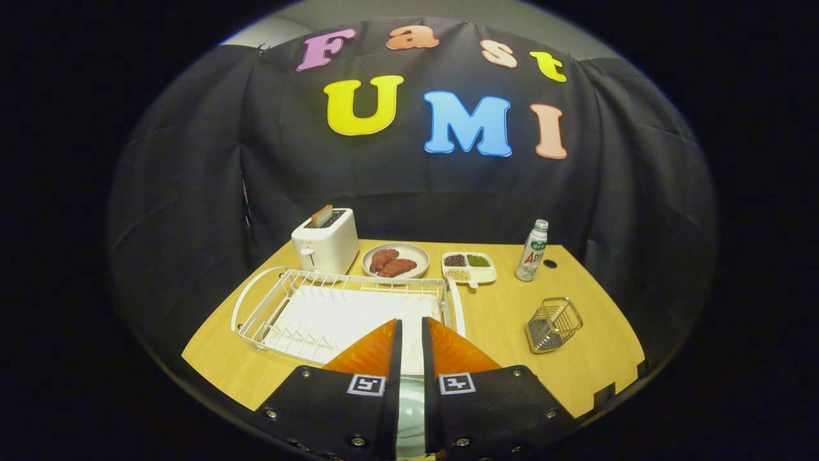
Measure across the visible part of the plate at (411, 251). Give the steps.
True size ≈ 20.6 cm
Edges: (361, 260), (429, 260)
Size in pixels = 429 - 361 = 68 px
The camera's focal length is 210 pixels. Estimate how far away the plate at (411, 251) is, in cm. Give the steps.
Distance from the camera = focal length × true size / size in pixels = 210 × 20.6 / 68 = 63.6 cm
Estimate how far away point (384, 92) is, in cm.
65.2
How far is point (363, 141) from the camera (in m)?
0.740
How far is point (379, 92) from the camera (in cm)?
65.1
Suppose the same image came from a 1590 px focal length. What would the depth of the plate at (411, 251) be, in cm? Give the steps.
Distance from the camera = focal length × true size / size in pixels = 1590 × 20.6 / 68 = 481.7 cm
